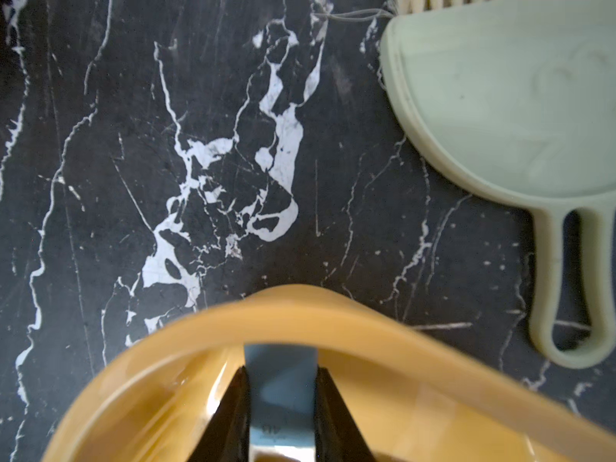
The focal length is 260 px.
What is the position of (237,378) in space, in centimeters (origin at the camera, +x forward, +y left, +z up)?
(8.1, 2.3, -4.4)

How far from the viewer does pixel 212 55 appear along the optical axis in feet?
0.33

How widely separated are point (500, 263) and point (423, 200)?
0.04 m

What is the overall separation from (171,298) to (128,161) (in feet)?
0.19

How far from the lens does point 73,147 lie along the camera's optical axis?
0.10 m

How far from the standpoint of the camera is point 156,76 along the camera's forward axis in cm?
10.2

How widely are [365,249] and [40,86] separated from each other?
15.4 centimetres

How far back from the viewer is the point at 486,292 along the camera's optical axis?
4.17 inches

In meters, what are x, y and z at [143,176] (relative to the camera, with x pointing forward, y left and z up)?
(0.105, 0.071, 0.022)

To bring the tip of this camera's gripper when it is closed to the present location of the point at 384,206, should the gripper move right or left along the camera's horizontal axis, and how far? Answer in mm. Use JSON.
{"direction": "right", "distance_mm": 38}

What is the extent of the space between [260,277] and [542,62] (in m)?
0.12

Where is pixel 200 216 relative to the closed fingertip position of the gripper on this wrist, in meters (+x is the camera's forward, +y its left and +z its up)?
(0.011, 0.037, 0.057)

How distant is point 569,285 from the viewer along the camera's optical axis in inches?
4.14

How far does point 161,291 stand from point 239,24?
0.11 meters

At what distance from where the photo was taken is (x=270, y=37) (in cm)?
10.1

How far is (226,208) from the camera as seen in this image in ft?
0.34

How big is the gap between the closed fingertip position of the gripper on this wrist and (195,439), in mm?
51

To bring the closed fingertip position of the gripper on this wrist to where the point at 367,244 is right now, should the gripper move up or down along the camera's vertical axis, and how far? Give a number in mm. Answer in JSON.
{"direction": "up", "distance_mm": 46}

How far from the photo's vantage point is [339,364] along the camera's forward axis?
0.10m

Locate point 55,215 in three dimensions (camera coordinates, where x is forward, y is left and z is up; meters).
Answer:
(0.106, 0.114, 0.006)

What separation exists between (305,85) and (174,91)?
0.05 m

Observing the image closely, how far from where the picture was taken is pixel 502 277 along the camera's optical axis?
10.5cm
